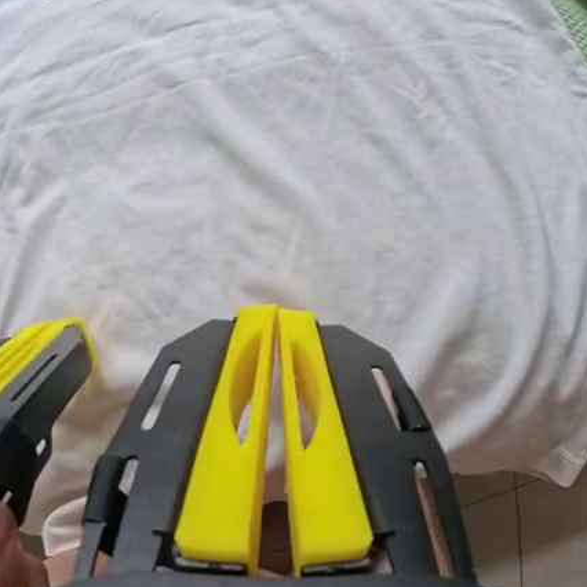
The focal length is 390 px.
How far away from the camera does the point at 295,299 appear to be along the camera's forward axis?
8.21 inches

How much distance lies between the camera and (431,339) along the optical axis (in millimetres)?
201

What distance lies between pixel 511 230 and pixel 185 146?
0.661ft

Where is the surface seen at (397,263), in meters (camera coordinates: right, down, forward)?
(0.057, -0.017, 0.208)

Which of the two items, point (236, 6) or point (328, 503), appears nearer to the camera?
point (328, 503)

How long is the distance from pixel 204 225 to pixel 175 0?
0.650 feet

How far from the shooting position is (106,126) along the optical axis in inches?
9.26

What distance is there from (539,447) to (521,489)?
0.642m

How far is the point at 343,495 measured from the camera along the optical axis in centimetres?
6.5

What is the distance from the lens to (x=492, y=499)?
698 mm

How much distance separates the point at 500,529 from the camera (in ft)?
2.257

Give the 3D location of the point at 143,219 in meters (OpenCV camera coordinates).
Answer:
(-0.090, -0.046, 0.222)

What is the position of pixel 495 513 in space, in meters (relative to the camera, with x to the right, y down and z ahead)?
(0.448, 0.469, 0.694)

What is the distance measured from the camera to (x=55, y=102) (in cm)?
24.1

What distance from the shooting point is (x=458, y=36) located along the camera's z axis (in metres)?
0.225

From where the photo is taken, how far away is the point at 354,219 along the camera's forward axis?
213 mm

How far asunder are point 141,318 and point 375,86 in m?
0.200

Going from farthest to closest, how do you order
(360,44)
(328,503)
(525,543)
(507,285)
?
(525,543), (360,44), (507,285), (328,503)

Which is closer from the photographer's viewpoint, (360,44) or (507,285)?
(507,285)

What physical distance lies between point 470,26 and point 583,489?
0.969 meters

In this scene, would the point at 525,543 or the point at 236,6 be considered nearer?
the point at 236,6

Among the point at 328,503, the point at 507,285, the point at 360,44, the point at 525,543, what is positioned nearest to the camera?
the point at 328,503

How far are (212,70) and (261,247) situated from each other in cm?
13.1
